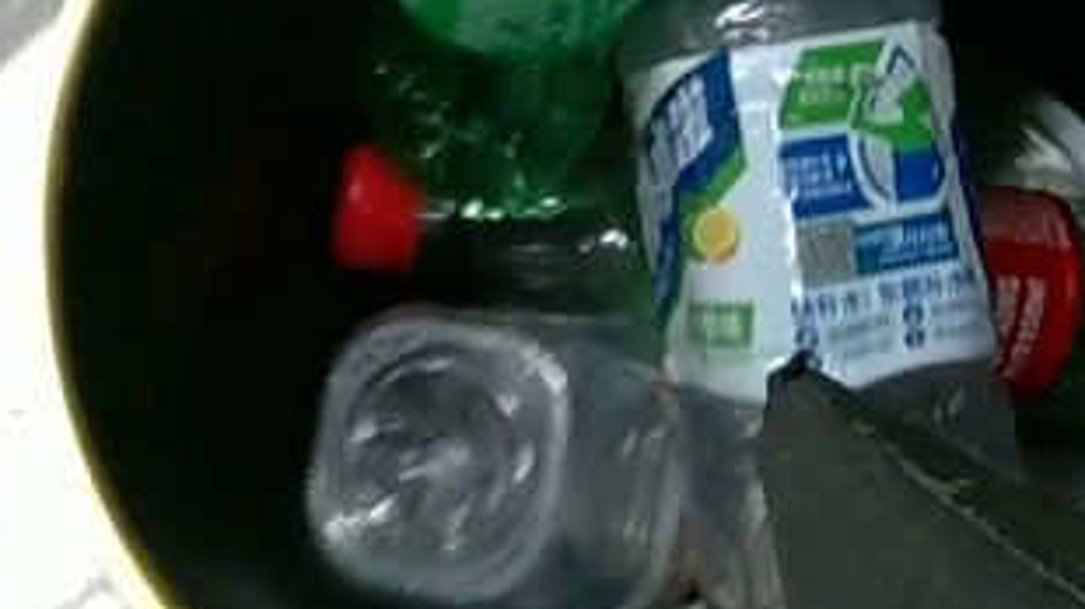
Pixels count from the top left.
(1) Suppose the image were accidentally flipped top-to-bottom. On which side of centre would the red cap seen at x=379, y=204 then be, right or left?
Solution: left
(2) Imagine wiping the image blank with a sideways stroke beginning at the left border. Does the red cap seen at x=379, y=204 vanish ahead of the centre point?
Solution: yes
